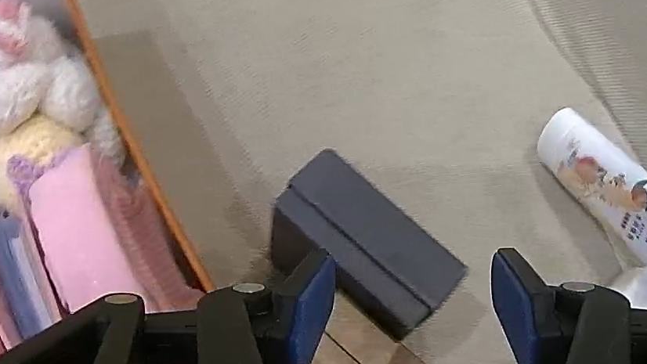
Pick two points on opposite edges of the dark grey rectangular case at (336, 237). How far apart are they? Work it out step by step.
True size ≈ 7.3 cm
Edges: (283, 191), (428, 318)
Size in the image = √((428 − 283)² + (318 − 191)²) = 193 px
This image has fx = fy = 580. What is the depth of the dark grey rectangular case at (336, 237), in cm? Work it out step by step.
Distance = focal length × true size / size in the image = 580 × 7.3 / 193 = 21.9 cm
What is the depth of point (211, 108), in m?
0.31
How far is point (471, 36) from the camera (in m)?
0.40
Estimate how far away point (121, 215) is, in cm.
15.5
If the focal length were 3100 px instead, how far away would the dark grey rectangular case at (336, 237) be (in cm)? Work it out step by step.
Distance = focal length × true size / size in the image = 3100 × 7.3 / 193 = 117.3 cm
